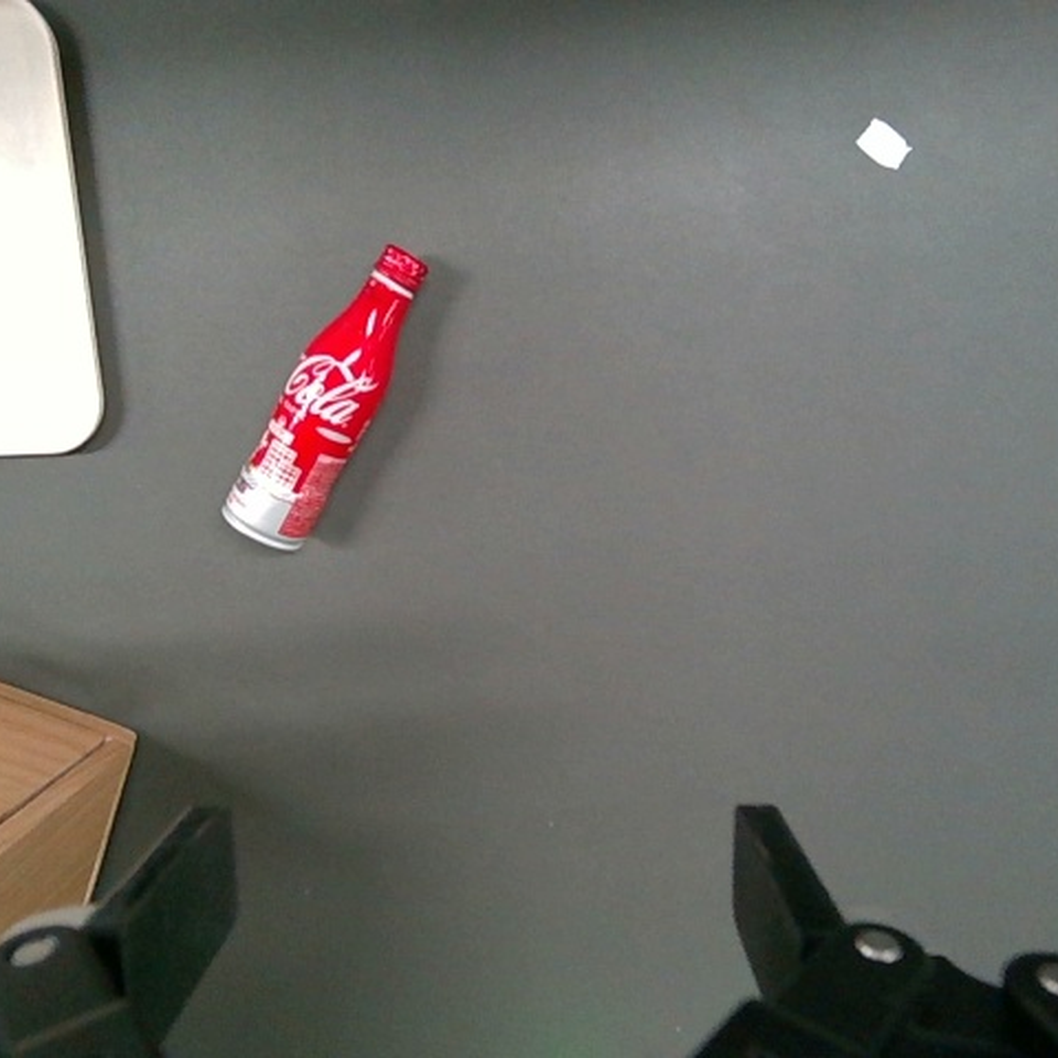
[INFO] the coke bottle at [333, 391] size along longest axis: 187 mm
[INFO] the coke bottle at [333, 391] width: 50 mm
